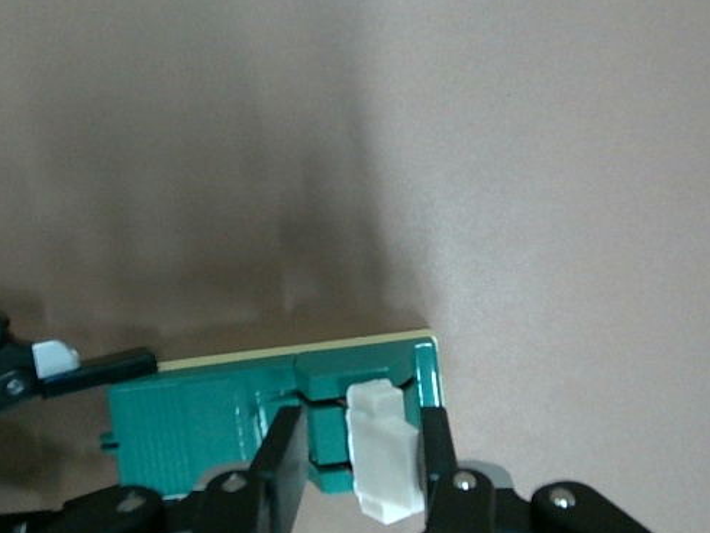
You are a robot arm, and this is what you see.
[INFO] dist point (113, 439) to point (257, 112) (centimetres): 13.3
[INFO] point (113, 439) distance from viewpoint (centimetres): 20.6
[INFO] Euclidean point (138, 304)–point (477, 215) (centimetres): 14.2
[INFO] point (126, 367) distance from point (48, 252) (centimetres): 6.0
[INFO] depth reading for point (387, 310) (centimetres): 23.1
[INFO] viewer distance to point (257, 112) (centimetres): 22.5
